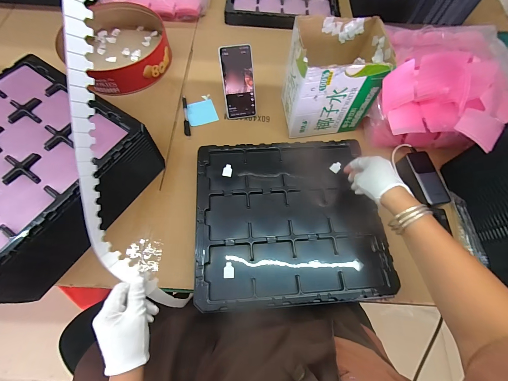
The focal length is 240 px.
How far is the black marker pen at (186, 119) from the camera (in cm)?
62.9
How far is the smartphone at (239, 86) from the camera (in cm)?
59.3
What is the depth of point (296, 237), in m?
0.48
